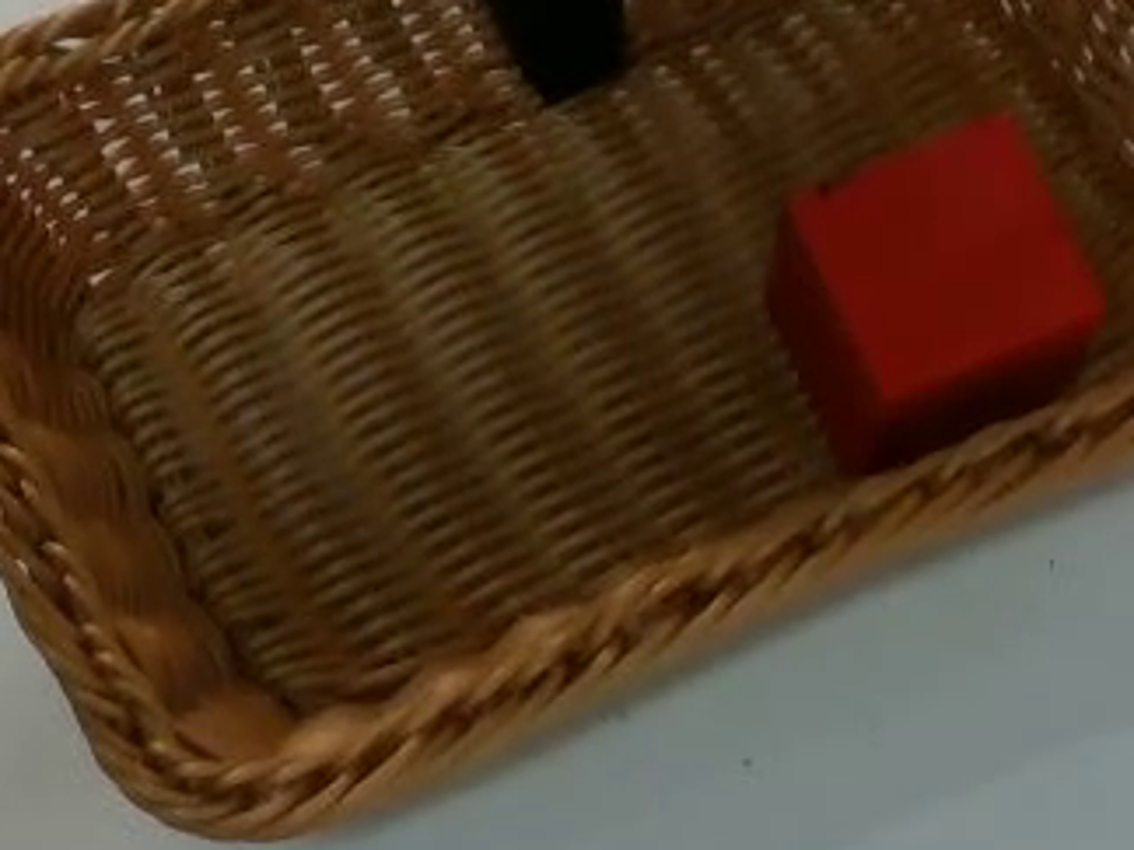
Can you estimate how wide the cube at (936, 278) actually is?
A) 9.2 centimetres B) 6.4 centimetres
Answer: B)
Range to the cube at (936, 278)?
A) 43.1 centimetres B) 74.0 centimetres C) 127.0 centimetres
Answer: A)
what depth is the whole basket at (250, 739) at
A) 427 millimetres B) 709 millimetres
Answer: A)
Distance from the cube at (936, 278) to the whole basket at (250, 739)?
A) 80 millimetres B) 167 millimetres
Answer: B)
